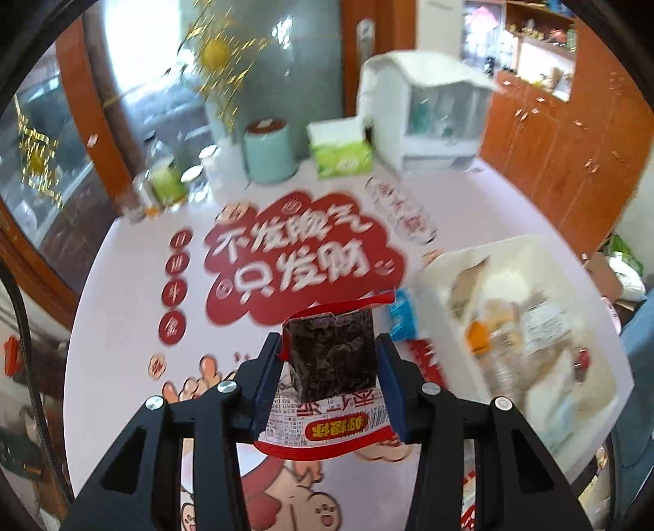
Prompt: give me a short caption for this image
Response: Gripper at a snack packet above a decorated table

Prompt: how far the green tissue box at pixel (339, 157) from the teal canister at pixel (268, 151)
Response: around 154 millimeters

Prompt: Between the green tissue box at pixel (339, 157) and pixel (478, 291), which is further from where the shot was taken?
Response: the green tissue box at pixel (339, 157)

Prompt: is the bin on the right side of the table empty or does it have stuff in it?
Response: It has a bunch of assorted items in it.

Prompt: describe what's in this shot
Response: A black two-jaw gripper is at a red-edged snack packet over a white table with red Chinese lettering, with a bin of assorted items on the right and jars, a canister and tissues toward the back.

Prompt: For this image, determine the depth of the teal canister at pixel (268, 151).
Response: around 476 millimeters

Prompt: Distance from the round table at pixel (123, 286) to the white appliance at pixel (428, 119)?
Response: around 717 millimeters

